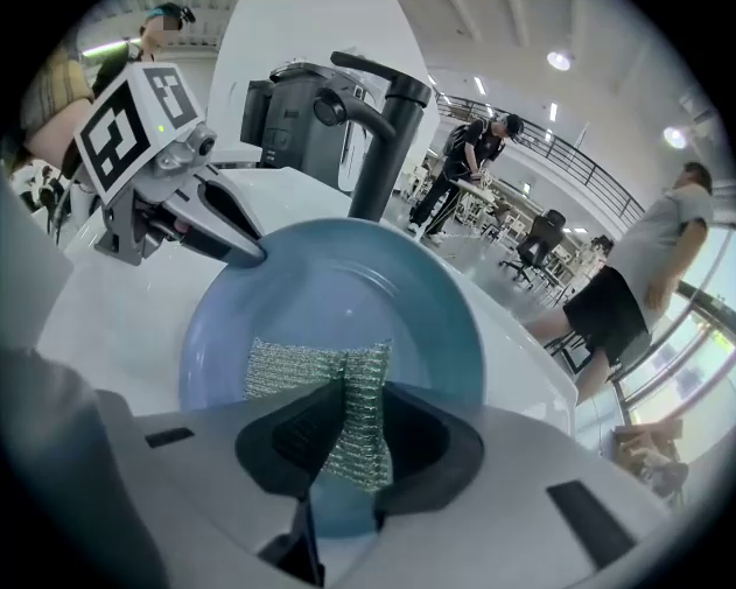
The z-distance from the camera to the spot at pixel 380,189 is 16.4 centimetres.
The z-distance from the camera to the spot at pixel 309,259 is 15.5 centimetres.
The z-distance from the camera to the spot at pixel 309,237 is 14.6 centimetres.
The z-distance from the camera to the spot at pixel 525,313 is 150.6 centimetres.
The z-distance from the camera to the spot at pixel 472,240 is 289.2 centimetres.
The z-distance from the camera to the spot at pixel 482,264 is 203.6 centimetres.
